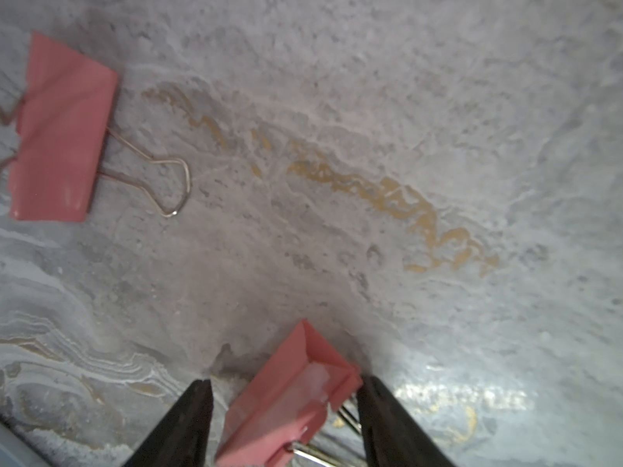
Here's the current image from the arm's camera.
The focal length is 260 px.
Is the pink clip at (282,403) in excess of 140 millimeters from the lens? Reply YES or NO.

NO.

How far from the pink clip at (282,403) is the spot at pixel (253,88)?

93 millimeters.

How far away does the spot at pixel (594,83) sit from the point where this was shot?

79 millimeters.

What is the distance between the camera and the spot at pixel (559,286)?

88 millimeters.

